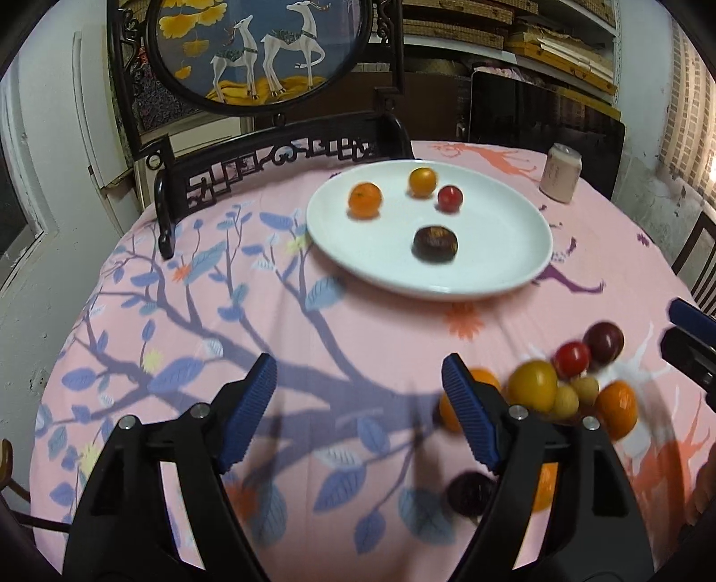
From the camera's point of view, which is nearer: point (283,128) or point (461,138)? Tell me briefly.
Answer:
Point (283,128) is nearer the lens.
Give the depth of point (441,139) relative to the camera. No need to be exact. Tell me briefly.
Answer:
I'd say 100 centimetres.
How far is point (279,240) away from point (441,139)? No need to be exact. Tell me briefly.
Answer:
Straight line: 101 centimetres.
